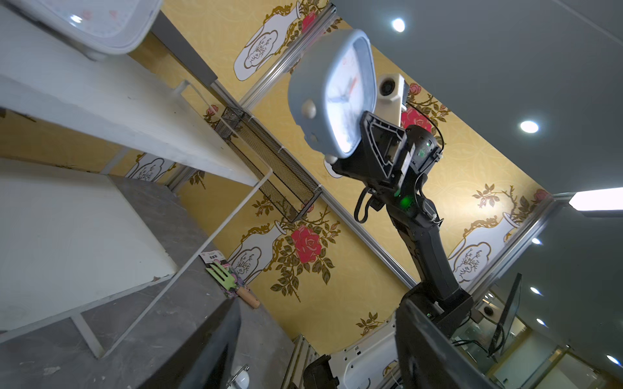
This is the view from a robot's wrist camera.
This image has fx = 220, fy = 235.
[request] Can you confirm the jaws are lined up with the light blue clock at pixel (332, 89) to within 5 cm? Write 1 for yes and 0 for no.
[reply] 0
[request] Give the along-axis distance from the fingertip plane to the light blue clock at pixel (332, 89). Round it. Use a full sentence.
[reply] In the gripper's forward direction, the gap from the tips to the light blue clock at pixel (332, 89) measures 13 cm.
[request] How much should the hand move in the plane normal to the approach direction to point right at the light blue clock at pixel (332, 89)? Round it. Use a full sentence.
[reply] The in-plane displacement from the gripper axis to the light blue clock at pixel (332, 89) amounts to 2 cm right and 7 cm up.
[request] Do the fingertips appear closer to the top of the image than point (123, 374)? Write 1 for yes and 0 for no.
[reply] 1.
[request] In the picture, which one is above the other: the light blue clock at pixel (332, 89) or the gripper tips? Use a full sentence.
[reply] In the picture, the light blue clock at pixel (332, 89) is above the gripper tips.
